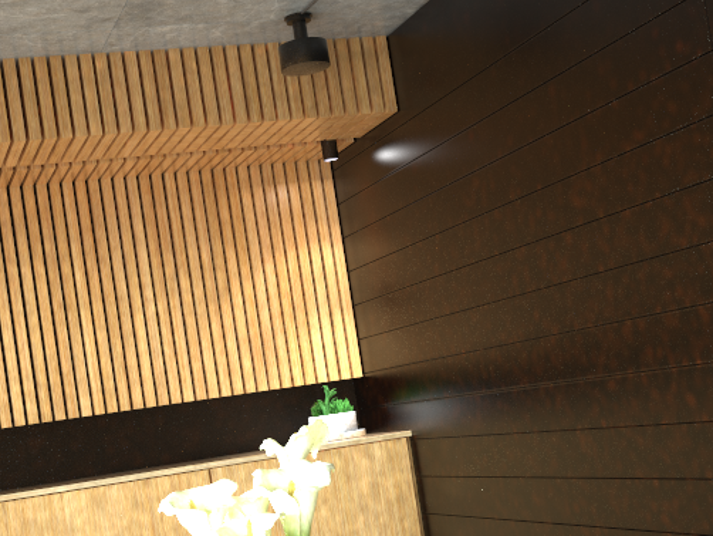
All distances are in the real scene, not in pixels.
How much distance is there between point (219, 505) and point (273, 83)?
211 inches

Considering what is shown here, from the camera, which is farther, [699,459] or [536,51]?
[536,51]

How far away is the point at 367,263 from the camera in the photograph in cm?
785

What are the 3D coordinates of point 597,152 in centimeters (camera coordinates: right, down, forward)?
(100, -47, 540)

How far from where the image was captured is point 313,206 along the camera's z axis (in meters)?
8.20

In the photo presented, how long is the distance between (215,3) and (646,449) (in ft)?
9.55

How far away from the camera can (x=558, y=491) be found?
596 cm

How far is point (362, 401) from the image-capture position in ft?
26.7

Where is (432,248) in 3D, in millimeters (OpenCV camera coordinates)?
(411, -105, 6960)

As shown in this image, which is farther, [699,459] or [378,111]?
[378,111]

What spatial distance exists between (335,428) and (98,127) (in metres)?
2.39

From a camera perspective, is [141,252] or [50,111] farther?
[141,252]

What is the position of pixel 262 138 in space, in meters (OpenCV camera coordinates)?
(-0.55, -0.74, 7.29)

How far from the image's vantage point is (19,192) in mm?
7479

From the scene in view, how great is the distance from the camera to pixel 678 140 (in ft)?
16.1

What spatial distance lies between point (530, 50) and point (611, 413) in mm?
1658

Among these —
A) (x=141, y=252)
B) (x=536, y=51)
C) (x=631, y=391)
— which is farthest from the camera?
(x=141, y=252)

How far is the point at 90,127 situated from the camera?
6.54 meters

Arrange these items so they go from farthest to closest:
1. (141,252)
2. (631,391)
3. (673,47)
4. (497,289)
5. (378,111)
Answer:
1. (141,252)
2. (378,111)
3. (497,289)
4. (631,391)
5. (673,47)

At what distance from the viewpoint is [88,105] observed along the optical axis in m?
6.55

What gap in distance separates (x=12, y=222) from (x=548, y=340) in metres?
3.52

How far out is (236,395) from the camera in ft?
26.1

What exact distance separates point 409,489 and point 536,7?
3013mm
